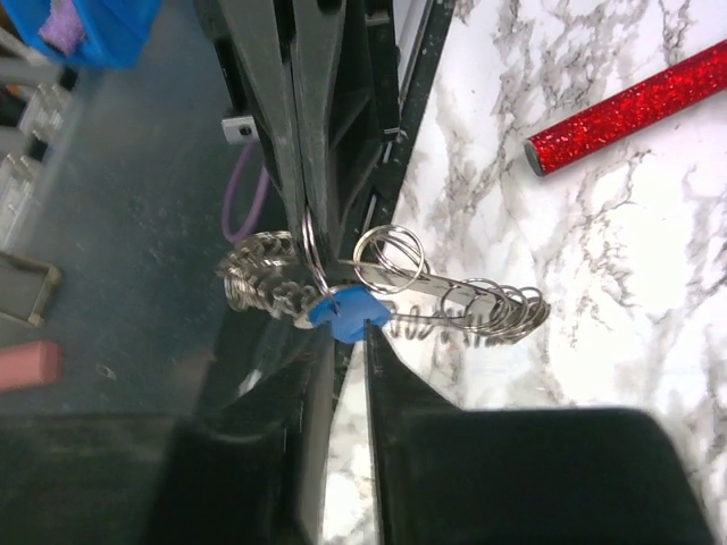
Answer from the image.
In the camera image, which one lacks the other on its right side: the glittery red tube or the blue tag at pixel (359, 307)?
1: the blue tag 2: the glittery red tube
2
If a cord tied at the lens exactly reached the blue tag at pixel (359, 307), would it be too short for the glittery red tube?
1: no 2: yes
2
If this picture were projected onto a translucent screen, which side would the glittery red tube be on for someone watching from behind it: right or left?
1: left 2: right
1
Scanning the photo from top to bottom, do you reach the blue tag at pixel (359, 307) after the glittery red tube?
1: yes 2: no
1
